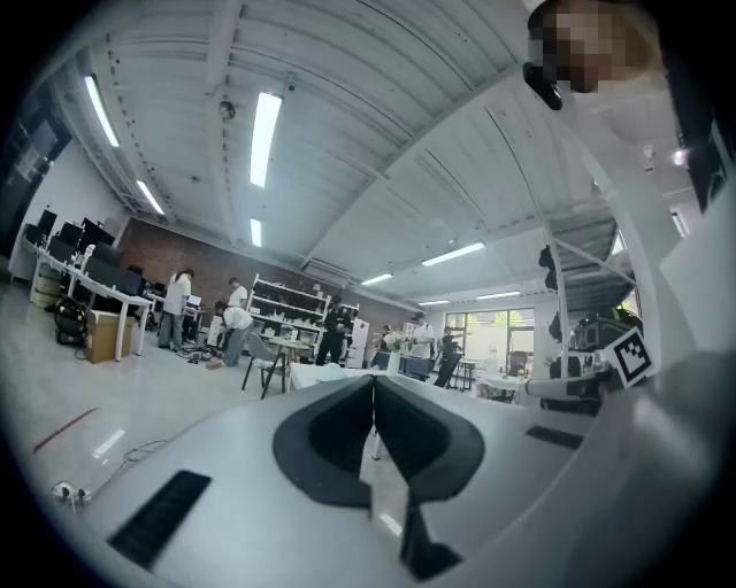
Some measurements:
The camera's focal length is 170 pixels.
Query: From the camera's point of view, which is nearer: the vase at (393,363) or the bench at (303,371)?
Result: I'd say the bench.
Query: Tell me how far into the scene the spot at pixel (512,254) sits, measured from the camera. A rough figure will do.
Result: Close to 283 centimeters.
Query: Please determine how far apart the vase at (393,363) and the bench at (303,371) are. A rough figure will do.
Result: roughly 60 centimeters
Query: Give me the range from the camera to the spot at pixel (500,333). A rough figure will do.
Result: Maybe 469 centimeters.
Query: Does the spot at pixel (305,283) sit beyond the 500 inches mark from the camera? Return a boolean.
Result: False
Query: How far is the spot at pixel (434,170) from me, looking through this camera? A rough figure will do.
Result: Approximately 170 centimeters.
